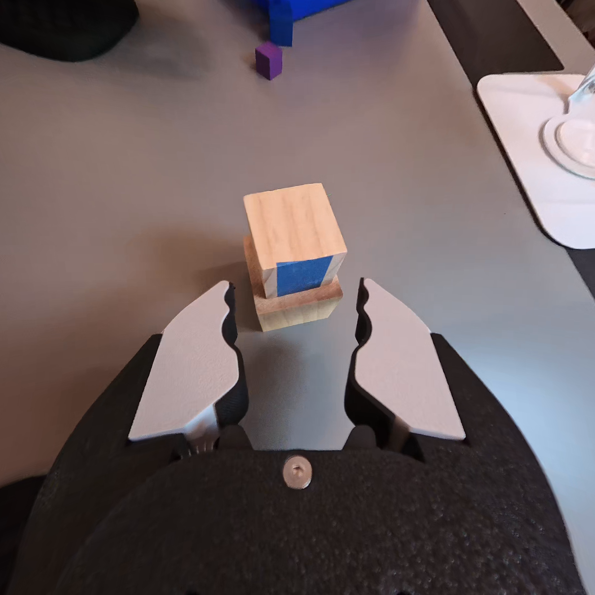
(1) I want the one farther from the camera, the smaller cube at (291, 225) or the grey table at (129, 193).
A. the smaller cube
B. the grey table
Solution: B. the grey table
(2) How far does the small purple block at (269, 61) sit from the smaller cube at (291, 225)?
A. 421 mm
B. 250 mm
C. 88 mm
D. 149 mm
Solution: B. 250 mm
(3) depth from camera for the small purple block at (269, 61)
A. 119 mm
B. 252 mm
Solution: B. 252 mm
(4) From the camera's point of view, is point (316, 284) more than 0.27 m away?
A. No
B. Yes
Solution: A. No
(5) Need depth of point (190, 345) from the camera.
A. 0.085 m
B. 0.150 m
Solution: A. 0.085 m
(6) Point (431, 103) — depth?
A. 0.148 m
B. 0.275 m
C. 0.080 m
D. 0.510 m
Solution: B. 0.275 m
